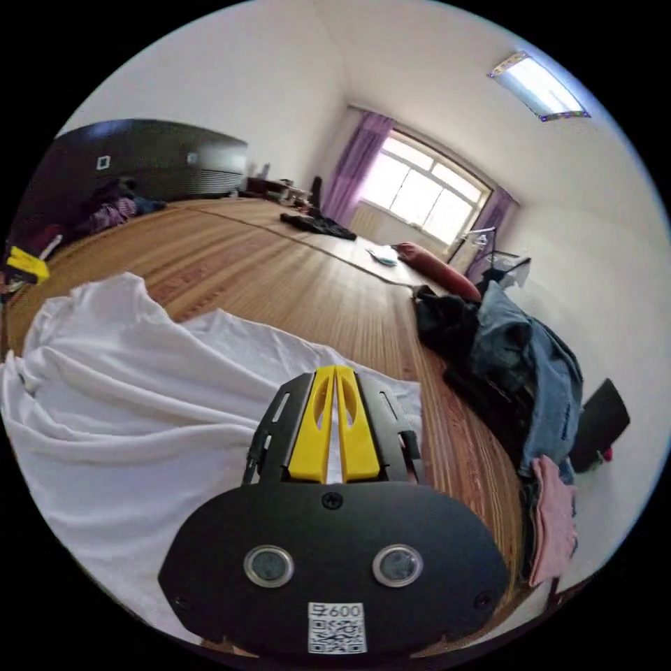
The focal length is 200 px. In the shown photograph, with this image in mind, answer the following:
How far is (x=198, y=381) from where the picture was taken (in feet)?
0.866

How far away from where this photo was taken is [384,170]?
3.174 meters

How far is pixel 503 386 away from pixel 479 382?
110 millimetres

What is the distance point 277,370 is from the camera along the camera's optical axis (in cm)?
34.5

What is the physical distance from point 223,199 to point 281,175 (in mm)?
1806

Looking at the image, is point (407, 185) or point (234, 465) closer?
point (234, 465)

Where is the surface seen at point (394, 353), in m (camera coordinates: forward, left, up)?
(0.517, -0.158, -0.027)

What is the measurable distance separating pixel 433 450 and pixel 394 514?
0.368 metres

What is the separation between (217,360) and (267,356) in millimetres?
93

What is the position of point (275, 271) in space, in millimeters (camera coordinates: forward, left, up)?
(595, 196, 231)

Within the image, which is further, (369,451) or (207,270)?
(207,270)

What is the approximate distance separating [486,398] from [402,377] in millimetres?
275

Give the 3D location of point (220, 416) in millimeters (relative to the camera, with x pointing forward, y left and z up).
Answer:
(242, 164, -105)

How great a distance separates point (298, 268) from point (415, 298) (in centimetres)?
56.1

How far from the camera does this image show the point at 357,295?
0.698 m

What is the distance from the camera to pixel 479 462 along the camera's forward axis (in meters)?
0.306

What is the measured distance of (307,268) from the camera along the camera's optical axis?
701 millimetres

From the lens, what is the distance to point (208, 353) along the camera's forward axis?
0.304 meters

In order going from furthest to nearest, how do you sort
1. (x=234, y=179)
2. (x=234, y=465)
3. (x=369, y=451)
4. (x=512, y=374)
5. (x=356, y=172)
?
(x=356, y=172)
(x=234, y=179)
(x=512, y=374)
(x=234, y=465)
(x=369, y=451)

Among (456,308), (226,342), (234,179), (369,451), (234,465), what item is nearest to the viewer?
(369,451)

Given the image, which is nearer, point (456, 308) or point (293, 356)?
point (293, 356)

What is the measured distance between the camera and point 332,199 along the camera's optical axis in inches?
141.48

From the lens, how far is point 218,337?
33.8 centimetres
